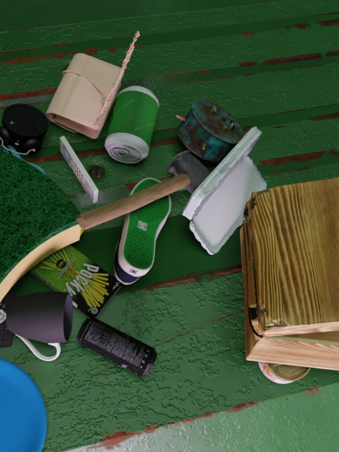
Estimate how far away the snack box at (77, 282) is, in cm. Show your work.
Opposite edges: (47, 257), (108, 302)
Actual size ≈ 13.8 cm
Apparent size = sqrt((108 - 47)^2 + (302 - 257)^2) = 76 px
Focal length ≈ 580 px
Distance = focal length * actual size / apparent size = 580 * 13.8 / 76 = 105.3 cm
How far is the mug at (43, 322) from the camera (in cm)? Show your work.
Opposite edges: (45, 291), (45, 361)
Actual size ≈ 11.8 cm
Apparent size = 361 - 291 = 70 px
Distance = focal length * actual size / apparent size = 580 * 11.8 / 70 = 97.8 cm
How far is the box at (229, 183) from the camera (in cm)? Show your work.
Opposite edges: (261, 133), (189, 220)
Actual size ≈ 21.3 cm
Apparent size = sqrt((261 - 189)^2 + (220 - 133)^2) = 113 px
Distance = focal length * actual size / apparent size = 580 * 21.3 / 113 = 109.3 cm
